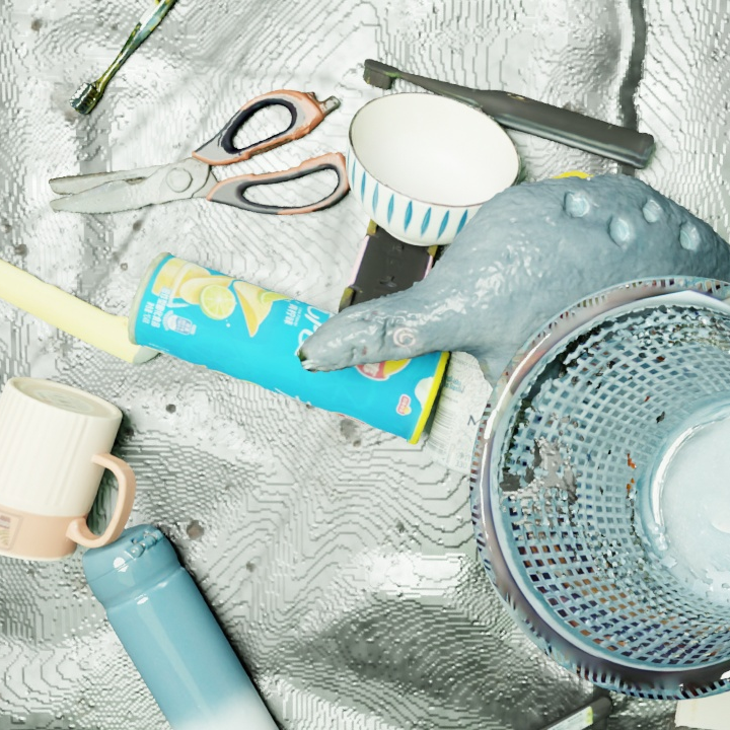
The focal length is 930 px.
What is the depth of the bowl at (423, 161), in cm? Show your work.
Edge pixels: (346, 168), (521, 168)
Real size parallel to the image plane ≈ 11.9 cm
Apparent size = 521 - 346 = 175 px
Distance = focal length * real size / apparent size = 930 * 11.9 / 175 = 63.2 cm
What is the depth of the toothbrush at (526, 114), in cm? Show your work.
Edge pixels: (363, 63), (653, 155)
Real size parallel to the image plane ≈ 21.7 cm
Apparent size = sqrt((653 - 363)^2 + (155 - 63)^2) = 304 px
Distance = focal length * real size / apparent size = 930 * 21.7 / 304 = 66.4 cm
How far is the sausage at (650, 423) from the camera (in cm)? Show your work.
Edge pixels: (646, 327), (658, 502)
Real size parallel to the image plane ≈ 13.1 cm
Apparent size = sqrt((658 - 646)^2 + (502 - 327)^2) = 175 px
Distance = focal length * real size / apparent size = 930 * 13.1 / 175 = 69.6 cm
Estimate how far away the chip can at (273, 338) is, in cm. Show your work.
Edge pixels: (138, 291), (437, 399)
Real size parallel to the image plane ≈ 22.3 cm
Apparent size = sqrt((437 - 138)^2 + (399 - 291)^2) = 318 px
Distance = focal length * real size / apparent size = 930 * 22.3 / 318 = 65.2 cm
